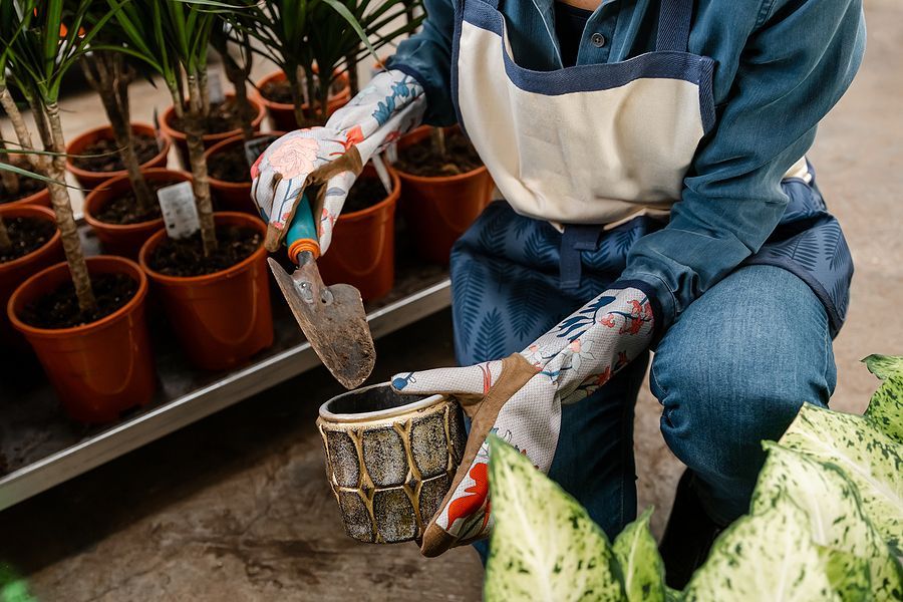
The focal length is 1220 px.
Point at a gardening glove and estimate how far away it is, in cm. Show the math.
Position in the image: (527, 400)
Opposite edges: (420, 551), (633, 288)
Span in pixels = √((633 - 420)² + (551 - 288)²) = 338 px
True span ≈ 26.2 cm
Distance from the camera = focal length × true span / span in pixels = 1220 × 26.2 / 338 = 94.6 cm
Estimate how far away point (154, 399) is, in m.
1.327
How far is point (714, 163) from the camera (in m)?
1.017
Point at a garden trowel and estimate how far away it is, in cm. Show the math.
Position in the image: (324, 305)
Opposite edges: (292, 219), (358, 385)
Span in pixels = √((358 - 292)² + (385 - 219)²) = 179 px
True span ≈ 15.2 cm
Distance from the camera = focal length × true span / span in pixels = 1220 × 15.2 / 179 = 103.6 cm
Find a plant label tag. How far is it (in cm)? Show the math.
Position in the image: (179, 210)
Opposite edges: (174, 184), (185, 237)
Span in pixels = √((185 - 174)² + (237 - 184)²) = 54 px
True span ≈ 6.0 cm
Distance from the camera = focal length × true span / span in pixels = 1220 × 6.0 / 54 = 135.6 cm
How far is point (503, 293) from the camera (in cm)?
118.3
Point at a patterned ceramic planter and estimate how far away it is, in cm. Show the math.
Position in the image: (389, 460)
Opposite edges: (381, 542), (397, 393)
Span in pixels = √((397 - 381)² + (542 - 393)²) = 150 px
True span ≈ 11.5 cm
Distance from the camera = focal length × true span / span in pixels = 1220 × 11.5 / 150 = 93.5 cm
